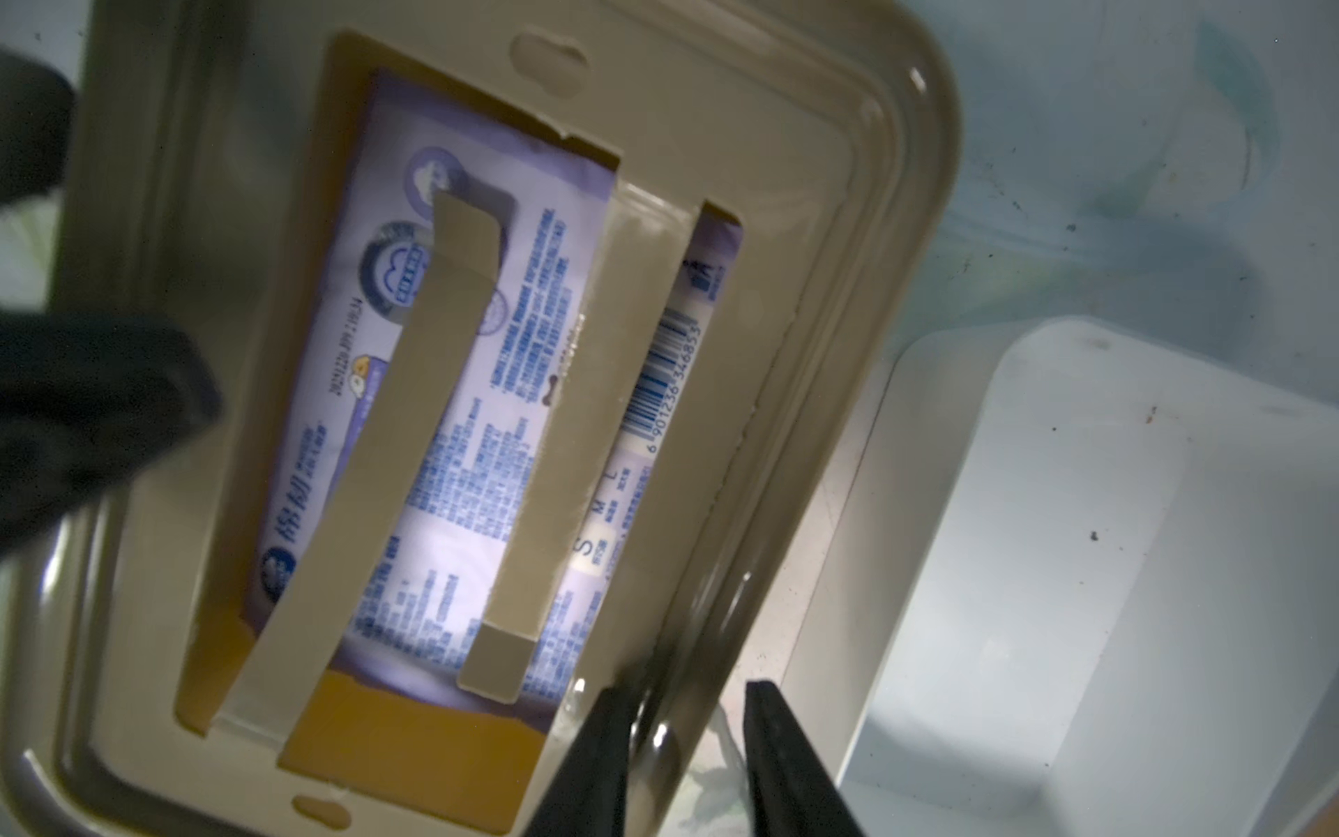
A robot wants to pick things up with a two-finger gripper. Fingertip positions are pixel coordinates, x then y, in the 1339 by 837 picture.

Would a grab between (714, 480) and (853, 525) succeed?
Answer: No

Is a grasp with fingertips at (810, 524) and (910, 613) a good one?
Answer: Yes

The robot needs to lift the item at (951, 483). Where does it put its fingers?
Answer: [[824, 460], [964, 492]]

